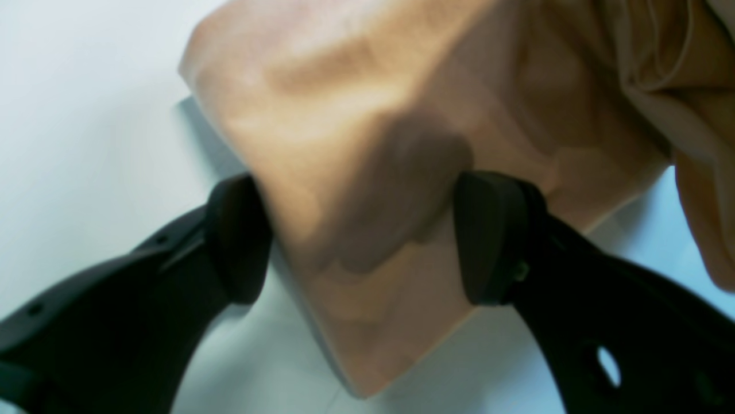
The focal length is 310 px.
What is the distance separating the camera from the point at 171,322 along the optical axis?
0.218ft

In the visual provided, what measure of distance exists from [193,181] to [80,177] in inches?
1.44

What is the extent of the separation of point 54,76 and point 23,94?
0.038ft

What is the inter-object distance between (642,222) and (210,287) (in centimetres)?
18.4

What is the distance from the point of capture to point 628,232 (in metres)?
0.146

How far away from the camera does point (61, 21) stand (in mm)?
108

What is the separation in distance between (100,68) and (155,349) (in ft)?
0.352

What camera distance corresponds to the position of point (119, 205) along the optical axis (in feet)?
0.359

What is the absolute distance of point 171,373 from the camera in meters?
0.067

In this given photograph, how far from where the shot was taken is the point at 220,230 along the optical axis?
72mm

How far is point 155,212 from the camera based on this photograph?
0.112m

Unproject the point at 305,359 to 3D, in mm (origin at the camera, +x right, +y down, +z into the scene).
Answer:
(-26, 56, 116)

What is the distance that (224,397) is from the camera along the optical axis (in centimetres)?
11.0

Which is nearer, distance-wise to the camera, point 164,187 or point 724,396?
point 724,396

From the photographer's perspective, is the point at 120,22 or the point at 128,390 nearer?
the point at 128,390

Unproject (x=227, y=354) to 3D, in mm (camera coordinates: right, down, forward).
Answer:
(-53, 52, 112)

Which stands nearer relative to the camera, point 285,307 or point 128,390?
point 128,390

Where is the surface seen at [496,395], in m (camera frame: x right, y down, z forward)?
(0.051, 0.077, 0.129)

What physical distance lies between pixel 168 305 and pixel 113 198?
69 millimetres

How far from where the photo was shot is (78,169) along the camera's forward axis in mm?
108
